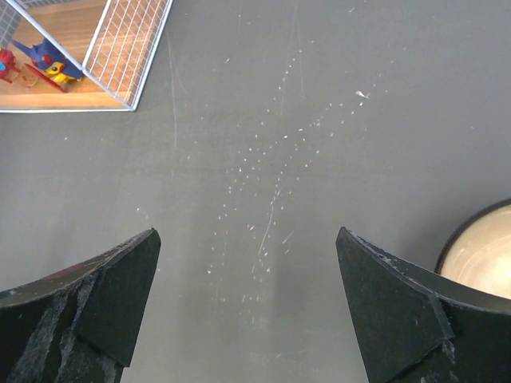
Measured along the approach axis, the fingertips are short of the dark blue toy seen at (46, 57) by 0.28 metres.
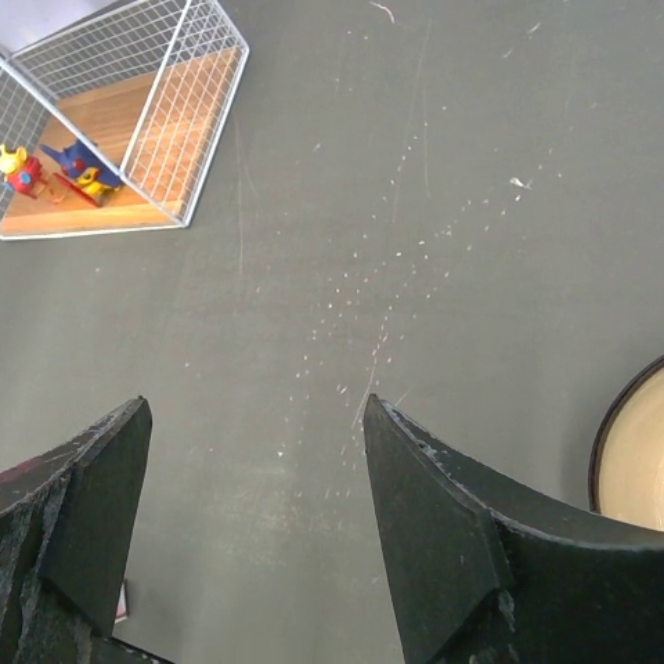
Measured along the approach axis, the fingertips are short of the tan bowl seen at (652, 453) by 0.02 metres.
